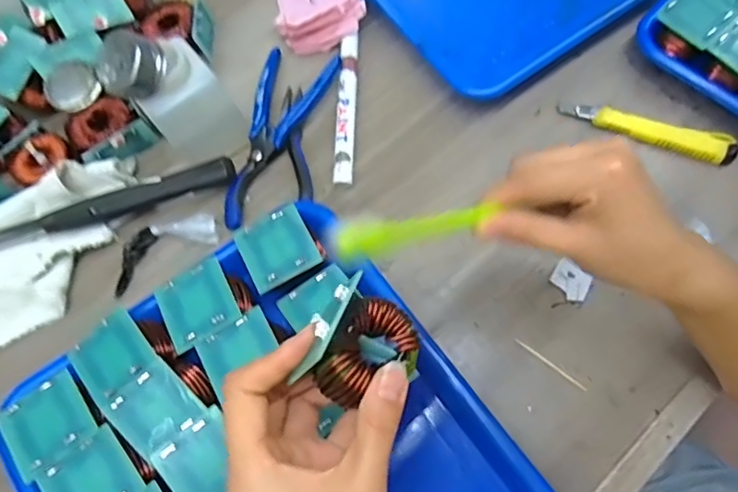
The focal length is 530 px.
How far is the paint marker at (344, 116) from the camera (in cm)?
42.8
